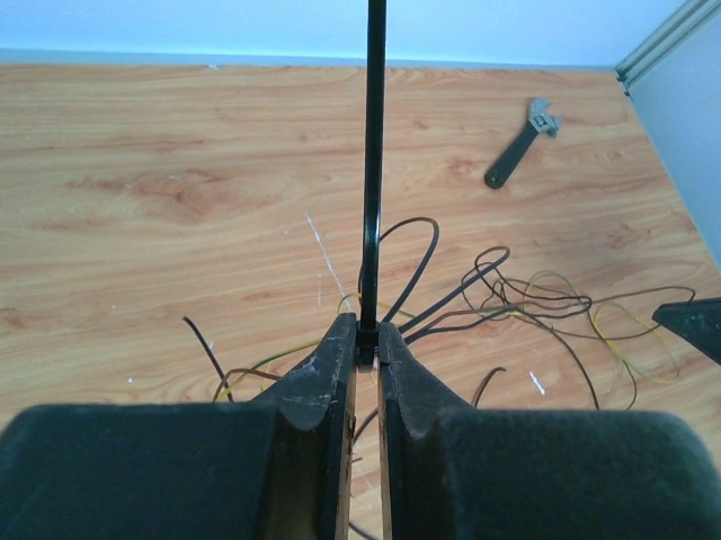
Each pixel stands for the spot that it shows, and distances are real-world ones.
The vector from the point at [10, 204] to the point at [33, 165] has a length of 3.9cm.
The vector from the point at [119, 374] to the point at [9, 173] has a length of 19.4cm.
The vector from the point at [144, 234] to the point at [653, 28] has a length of 79.6cm.
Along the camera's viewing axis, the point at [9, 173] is 36.0cm out.
